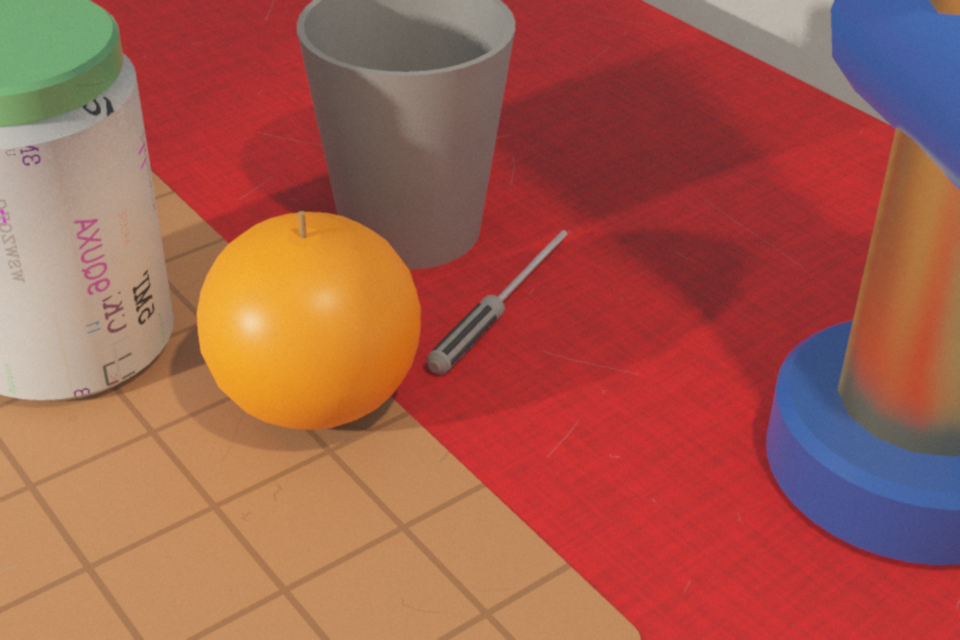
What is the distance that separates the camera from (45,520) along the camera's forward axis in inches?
19.75

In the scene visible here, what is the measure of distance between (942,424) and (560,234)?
0.700 feet

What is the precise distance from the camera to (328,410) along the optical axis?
0.508 meters

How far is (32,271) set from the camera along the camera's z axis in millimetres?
506

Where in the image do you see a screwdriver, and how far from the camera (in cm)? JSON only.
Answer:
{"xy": [478, 321], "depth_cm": 57.9}

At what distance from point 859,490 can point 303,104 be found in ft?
1.258

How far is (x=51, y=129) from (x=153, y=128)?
241 mm

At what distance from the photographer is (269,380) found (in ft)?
1.631

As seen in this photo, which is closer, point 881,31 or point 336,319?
point 881,31

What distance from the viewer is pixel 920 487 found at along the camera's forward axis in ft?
1.546

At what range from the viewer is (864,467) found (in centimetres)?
47.9

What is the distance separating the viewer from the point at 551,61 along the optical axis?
0.780 m

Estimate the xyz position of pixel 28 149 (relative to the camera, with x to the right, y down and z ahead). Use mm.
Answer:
(-153, -58, 477)

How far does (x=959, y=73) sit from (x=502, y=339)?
0.802 ft

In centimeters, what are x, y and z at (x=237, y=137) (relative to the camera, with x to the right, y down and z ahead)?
(-12.3, -9.3, 71.2)

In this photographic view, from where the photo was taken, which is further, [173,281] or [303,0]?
[303,0]

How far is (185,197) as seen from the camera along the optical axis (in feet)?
2.192

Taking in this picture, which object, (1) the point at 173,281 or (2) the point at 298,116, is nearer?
(1) the point at 173,281
